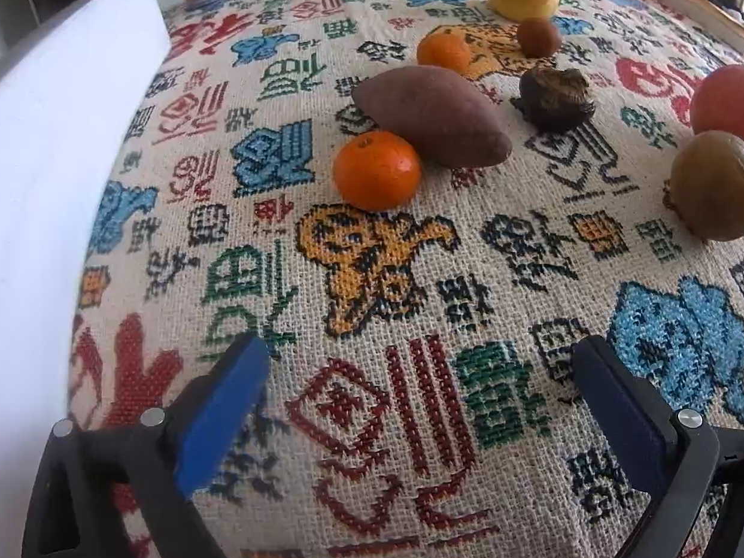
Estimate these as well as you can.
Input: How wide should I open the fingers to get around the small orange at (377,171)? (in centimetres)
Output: 3.2 cm
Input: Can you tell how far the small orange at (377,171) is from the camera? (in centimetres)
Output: 13.3 cm
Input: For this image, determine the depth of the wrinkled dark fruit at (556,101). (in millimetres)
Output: 164 mm
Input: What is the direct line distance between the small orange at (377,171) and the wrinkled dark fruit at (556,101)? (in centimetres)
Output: 9.9 cm
